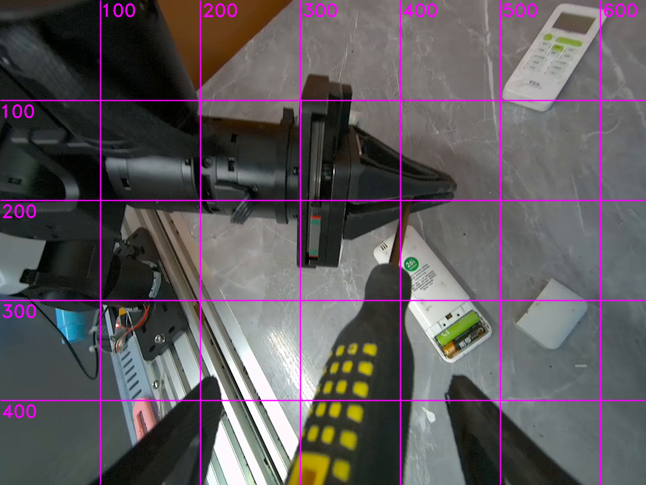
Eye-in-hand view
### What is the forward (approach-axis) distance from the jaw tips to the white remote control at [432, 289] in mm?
Approximately 160 mm

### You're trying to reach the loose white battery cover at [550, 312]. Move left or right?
Right

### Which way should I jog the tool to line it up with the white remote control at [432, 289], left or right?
Right

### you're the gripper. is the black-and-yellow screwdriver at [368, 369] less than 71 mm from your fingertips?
Yep

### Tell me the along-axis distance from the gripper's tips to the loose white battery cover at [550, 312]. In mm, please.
Approximately 125 mm

